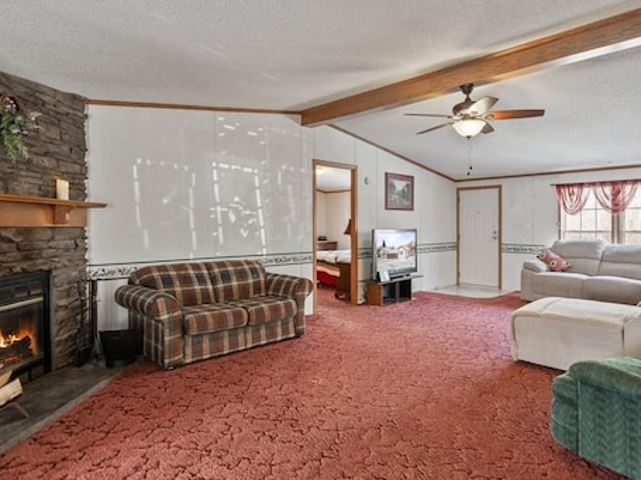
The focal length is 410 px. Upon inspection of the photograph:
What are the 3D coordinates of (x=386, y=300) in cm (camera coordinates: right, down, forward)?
(103, 92, 626)

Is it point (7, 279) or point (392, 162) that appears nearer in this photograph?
point (7, 279)

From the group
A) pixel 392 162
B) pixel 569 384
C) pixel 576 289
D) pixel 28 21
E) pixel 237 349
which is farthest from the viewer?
pixel 392 162

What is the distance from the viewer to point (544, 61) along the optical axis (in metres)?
2.86

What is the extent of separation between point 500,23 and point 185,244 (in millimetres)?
3727

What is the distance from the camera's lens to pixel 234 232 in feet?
16.4

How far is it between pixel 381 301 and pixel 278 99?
322cm

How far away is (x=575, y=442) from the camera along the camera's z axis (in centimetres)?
211

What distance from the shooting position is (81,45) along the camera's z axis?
9.63 ft

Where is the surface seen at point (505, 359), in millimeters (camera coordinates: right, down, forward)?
(1673, 1076, 3648)

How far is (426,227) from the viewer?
24.2ft

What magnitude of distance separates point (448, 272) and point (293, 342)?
4578mm

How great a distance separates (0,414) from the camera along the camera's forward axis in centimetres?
275

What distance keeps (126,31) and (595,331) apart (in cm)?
401

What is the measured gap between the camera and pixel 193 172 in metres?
4.71

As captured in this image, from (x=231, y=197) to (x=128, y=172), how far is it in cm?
110

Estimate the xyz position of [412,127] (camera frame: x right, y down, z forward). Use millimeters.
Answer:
(1252, -1533, 5441)

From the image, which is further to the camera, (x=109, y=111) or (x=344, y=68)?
(x=109, y=111)

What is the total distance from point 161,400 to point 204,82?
2686mm

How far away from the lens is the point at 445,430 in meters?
2.49

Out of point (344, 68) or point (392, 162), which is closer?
point (344, 68)

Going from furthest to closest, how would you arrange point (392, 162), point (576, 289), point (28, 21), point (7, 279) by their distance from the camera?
1. point (392, 162)
2. point (576, 289)
3. point (7, 279)
4. point (28, 21)

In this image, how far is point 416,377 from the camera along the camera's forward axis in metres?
3.30
